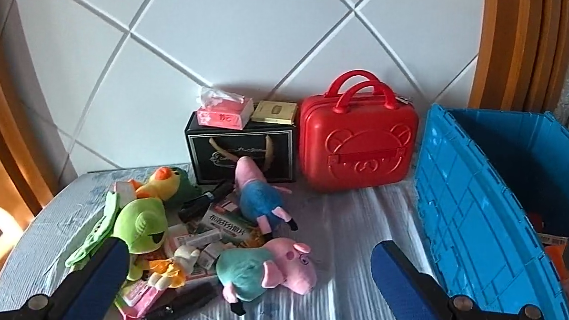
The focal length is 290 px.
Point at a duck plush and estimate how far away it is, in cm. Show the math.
Pixel: (165, 181)
Edges: (156, 169), (170, 200)
Span in pixels = √((170 − 156)² + (200 − 169)²) = 34 px
Physical span ≈ 8.8 cm
Distance from the camera = focal length × physical span / span in pixels = 290 × 8.8 / 34 = 75.1 cm
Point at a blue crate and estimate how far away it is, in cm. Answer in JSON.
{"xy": [481, 229], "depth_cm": 31.4}
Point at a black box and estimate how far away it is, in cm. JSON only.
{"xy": [242, 153], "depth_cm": 74.9}
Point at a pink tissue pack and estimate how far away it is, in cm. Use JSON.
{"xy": [224, 113], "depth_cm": 68.0}
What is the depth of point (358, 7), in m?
0.662
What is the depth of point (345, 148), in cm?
65.1
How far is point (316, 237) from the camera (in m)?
0.636
